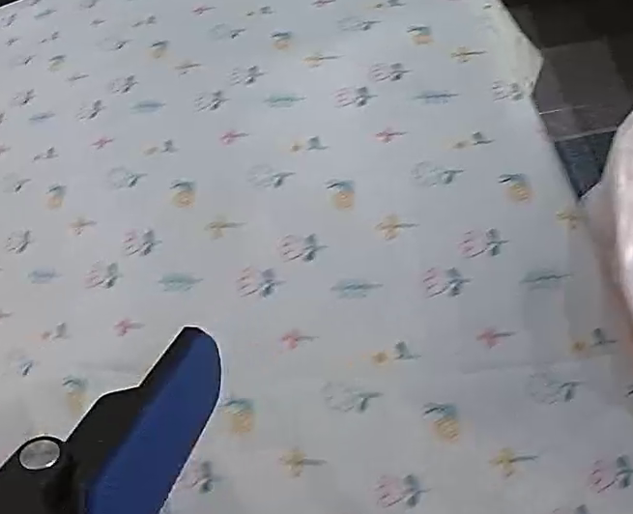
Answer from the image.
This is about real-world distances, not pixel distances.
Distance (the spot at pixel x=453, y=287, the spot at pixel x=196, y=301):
14 centimeters
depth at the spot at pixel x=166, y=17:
43 centimeters
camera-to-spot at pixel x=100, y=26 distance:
45 centimeters
